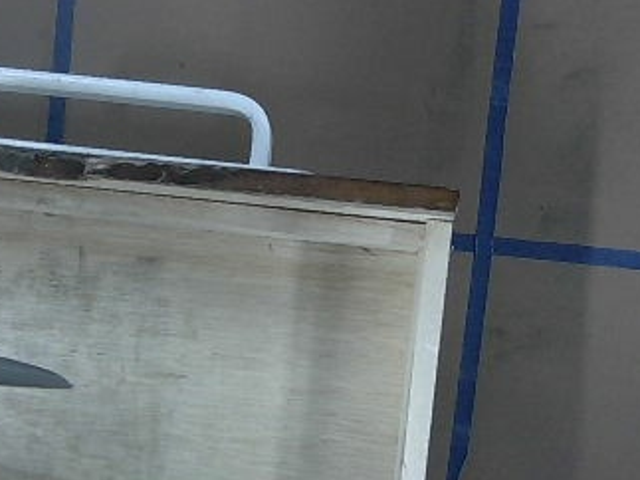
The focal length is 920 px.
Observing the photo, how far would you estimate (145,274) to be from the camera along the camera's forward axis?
1.352 feet

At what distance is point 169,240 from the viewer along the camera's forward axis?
0.412 metres

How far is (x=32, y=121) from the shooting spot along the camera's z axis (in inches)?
20.58

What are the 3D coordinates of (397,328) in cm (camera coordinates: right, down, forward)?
(3.4, 3.9, 40.3)

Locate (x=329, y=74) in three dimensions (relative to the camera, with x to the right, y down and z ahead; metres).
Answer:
(0.006, -0.092, 0.509)

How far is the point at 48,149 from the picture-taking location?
1.209 ft

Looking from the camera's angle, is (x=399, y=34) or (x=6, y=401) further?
(x=399, y=34)

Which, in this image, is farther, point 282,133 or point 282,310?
point 282,133

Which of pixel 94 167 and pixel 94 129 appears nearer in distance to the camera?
pixel 94 167

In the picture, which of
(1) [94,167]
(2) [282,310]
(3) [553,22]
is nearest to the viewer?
(1) [94,167]

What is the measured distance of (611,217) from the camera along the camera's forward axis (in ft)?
1.646

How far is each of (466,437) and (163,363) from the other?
7.62 inches

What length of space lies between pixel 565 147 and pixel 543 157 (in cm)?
1.3

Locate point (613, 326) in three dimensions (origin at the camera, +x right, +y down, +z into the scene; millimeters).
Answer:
(162, 48, 505)

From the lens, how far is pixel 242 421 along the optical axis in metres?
0.406

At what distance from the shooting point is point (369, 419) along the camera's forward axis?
40.2cm

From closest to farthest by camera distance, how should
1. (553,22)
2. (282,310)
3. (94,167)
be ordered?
(94,167) → (282,310) → (553,22)

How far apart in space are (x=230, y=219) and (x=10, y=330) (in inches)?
4.63

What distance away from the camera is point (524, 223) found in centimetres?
50.5

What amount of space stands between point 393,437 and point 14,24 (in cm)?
31.5

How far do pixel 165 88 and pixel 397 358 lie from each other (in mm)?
153

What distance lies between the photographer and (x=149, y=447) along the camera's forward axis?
1.339 feet

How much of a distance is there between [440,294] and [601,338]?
0.602 ft
